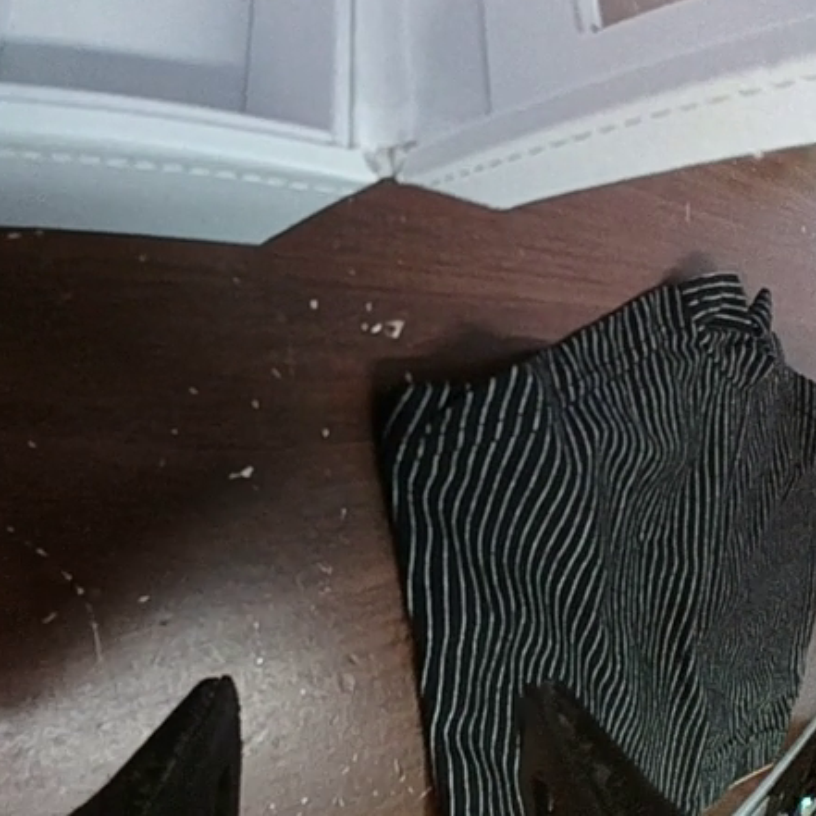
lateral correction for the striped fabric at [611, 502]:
right
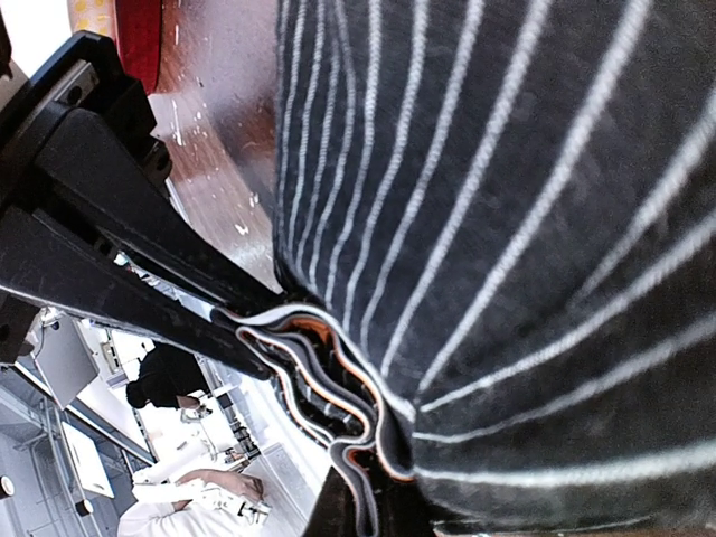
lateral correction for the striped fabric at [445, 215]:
right
